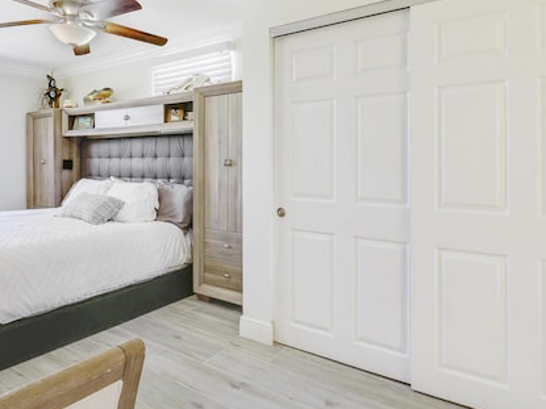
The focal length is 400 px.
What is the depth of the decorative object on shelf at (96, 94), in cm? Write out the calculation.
Endpoints: (84, 96), (113, 95)
True span ≈ 34.2 cm
Apparent span = sqrt((113 - 84)^2 + (96 - 95)^2) = 29 px
Depth = focal length * true span / apparent span = 400 * 34.2 / 29 = 471.7 cm
